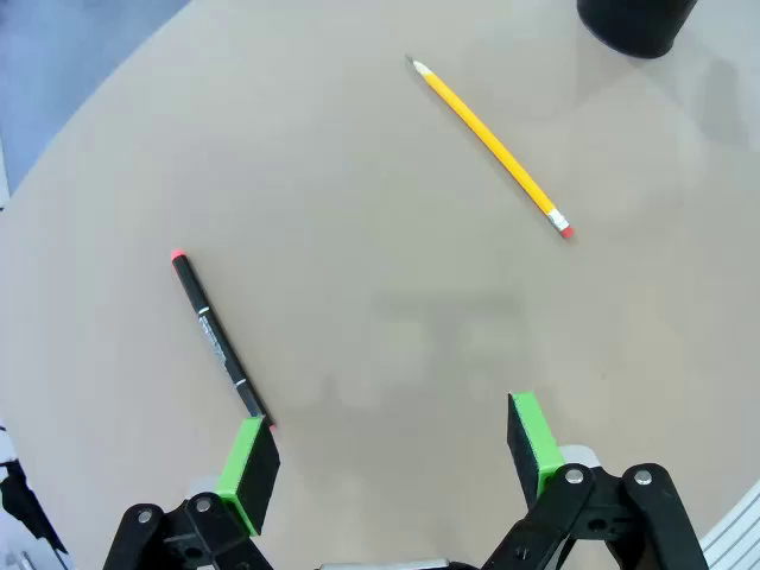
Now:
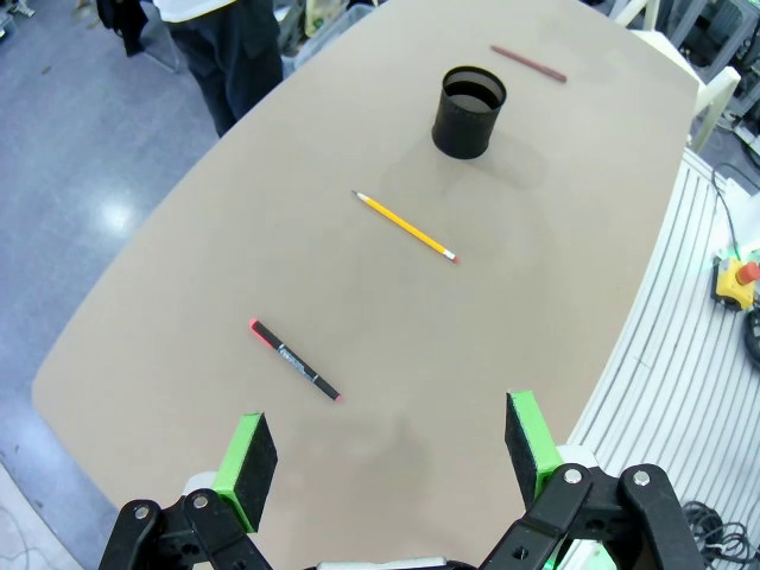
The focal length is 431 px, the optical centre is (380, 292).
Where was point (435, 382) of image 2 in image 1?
[448, 461]
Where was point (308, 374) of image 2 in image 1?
[230, 374]
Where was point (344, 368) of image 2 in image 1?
[296, 381]
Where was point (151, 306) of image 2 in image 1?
[75, 200]
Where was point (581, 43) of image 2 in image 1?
out of view
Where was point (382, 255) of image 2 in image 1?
[428, 186]
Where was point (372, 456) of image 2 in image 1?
[302, 535]
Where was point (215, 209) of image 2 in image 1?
[187, 64]
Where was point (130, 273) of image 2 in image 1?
[69, 148]
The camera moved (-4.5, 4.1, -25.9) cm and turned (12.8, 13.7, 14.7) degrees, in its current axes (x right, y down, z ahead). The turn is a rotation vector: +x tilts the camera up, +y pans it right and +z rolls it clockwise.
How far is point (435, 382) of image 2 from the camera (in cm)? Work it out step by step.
In image 1: (448, 461)
Lens distortion: too large to triangulate
Depth ~ 47.5 cm
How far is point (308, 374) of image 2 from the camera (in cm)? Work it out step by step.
In image 1: (230, 374)
Lens distortion: too large to triangulate
Depth ~ 46.4 cm
